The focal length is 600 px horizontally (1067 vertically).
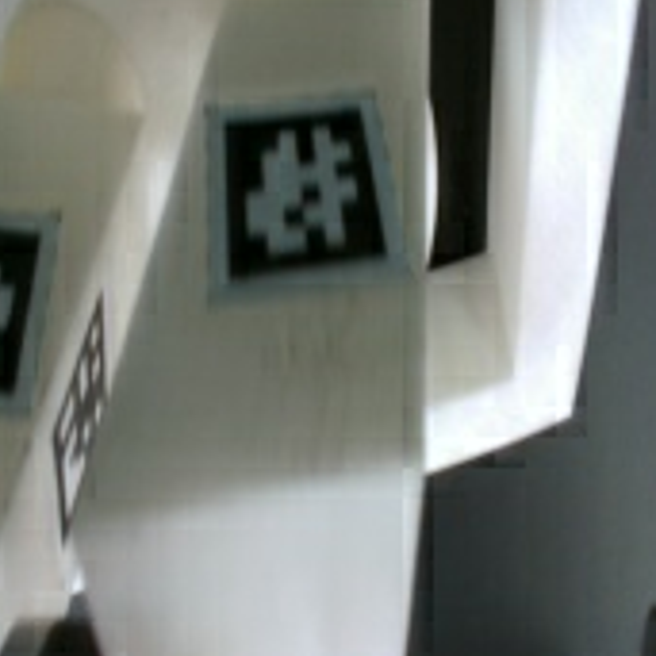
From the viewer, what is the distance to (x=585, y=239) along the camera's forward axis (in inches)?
6.02

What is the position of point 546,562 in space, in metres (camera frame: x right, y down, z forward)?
(0.106, 0.064, 0.291)

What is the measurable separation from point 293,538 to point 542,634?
29.7 cm

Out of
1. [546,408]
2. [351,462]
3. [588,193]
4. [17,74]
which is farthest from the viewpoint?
[546,408]

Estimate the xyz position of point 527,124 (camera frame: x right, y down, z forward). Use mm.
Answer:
(45, -26, 136)

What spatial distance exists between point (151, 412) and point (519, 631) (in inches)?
11.62

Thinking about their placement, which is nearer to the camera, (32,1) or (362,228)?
(362,228)

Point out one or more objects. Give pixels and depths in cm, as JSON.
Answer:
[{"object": "tagged leg", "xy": [297, 339], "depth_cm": 7.1}]

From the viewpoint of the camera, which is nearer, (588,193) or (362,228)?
(362,228)

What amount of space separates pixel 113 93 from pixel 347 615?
0.095 metres

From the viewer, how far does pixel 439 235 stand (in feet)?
0.622

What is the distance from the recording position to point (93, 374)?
0.116 metres

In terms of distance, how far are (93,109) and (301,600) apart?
0.080m

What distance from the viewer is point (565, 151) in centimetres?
14.0

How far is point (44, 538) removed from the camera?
0.100 meters

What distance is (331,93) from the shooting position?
0.096 meters

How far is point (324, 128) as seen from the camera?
91 millimetres

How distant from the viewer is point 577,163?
14.1 centimetres
